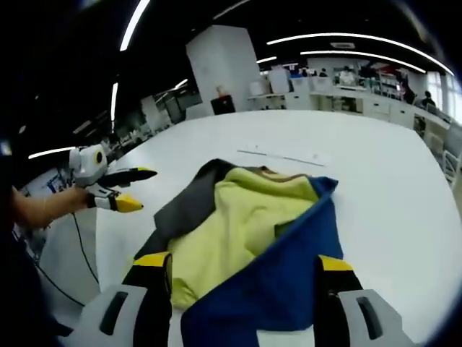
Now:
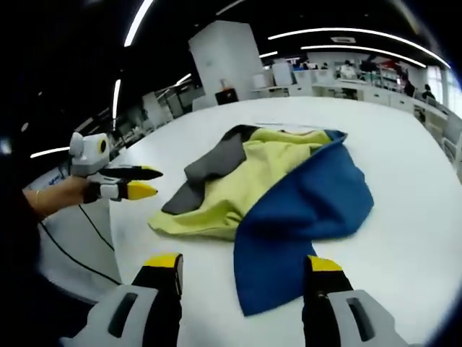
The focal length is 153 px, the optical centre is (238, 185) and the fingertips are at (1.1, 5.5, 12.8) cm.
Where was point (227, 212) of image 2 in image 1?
[182, 286]
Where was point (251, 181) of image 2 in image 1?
[213, 250]
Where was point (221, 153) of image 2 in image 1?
[192, 196]
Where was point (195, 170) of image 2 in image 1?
[164, 217]
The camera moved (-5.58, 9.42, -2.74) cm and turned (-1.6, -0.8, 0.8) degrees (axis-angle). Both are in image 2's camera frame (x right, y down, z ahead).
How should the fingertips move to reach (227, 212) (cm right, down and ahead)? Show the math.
Match in image 1: (182, 286)
Lens distortion: too large to triangulate
Estimated depth: about 19.6 cm
Right of the camera = (x - centre x) * depth / focal length = (227 - 238) * 19.6 / 153 = -1.4 cm
Down from the camera = (y - centre y) * depth / focal length = (212 - 185) * 19.6 / 153 = 3.5 cm
From the fingertips = (right, down, depth) - fingertips = (-1.4, 3.5, 19.6) - (1.1, 5.5, 12.8) = (-2.5, -2.0, 6.8) cm
If I closed now, would that point be between the fingertips? no
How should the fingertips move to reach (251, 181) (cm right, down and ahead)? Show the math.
Match in image 1: (213, 250)
Lens distortion: small
With the camera's turn undone = (213, 250) rotated by (1.6, 0.8, -0.8) degrees = (216, 245)
Parallax in y = 245 - 181 = 64 px
Pixels from centre = 245 - 185 = 60 px
Depth = (focal length * move down - pixels from centre * move ahead) / parallax = (153 * 9.42 - 60 * (-2.74)) / 64 = (1441.26 - (-164.4)) / 64 = 1605.66 / 64 = 25.1 cm
Right of the camera: about 2.1 cm
Down from the camera: about -0.5 cm
From the fingertips = (right, down, depth) - fingertips = (2.1, -0.5, 25.1) - (1.1, 5.5, 12.8) = (1.0, -6.0, 12.3) cm
If I closed now, would that point be between the fingertips? no
